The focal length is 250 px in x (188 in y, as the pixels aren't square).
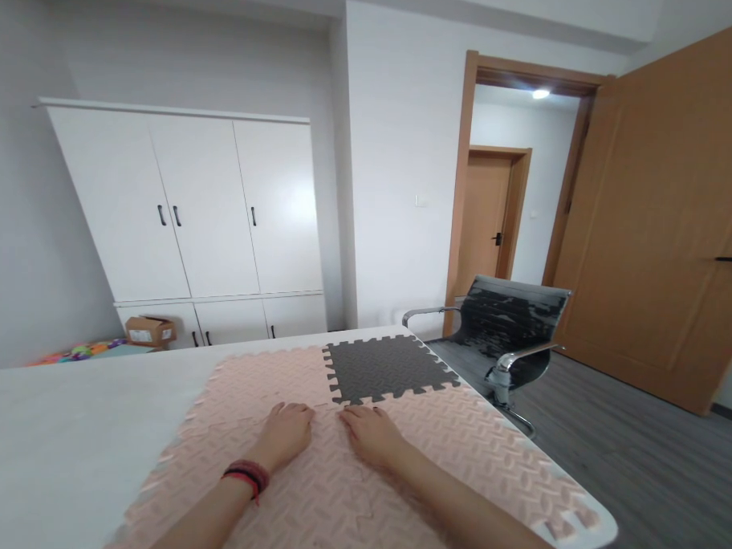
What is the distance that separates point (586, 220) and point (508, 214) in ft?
5.99

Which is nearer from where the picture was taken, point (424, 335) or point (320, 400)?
point (320, 400)

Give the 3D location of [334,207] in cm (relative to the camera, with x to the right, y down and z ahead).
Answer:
(-25.3, -70.1, 197.9)

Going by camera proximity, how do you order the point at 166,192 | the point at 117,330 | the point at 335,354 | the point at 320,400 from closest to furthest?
the point at 320,400 < the point at 335,354 < the point at 166,192 < the point at 117,330

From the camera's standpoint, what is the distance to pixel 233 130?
3.897ft

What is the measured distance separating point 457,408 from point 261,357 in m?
0.56

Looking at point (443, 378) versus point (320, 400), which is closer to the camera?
point (320, 400)

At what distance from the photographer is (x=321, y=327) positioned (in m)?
1.73

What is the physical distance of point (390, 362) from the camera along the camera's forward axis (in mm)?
688

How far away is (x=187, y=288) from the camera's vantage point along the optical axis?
4.835 ft

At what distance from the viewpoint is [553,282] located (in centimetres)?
201.4

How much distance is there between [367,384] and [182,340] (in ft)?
5.24

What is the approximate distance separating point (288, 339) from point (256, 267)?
77.9cm

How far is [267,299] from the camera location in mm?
1572

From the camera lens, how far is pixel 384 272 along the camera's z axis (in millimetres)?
1483

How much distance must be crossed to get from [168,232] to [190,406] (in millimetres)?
1224

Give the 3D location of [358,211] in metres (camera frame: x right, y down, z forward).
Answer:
(-0.040, -0.448, 1.340)

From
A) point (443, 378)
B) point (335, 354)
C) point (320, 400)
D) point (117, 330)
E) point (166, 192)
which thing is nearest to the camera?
point (320, 400)

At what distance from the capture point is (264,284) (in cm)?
153.6

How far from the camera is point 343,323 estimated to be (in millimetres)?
2257

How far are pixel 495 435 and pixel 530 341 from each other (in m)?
0.86

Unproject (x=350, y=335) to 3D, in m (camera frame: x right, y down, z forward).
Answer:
(-0.056, 0.287, 0.885)

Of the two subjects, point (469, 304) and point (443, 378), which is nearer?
point (443, 378)
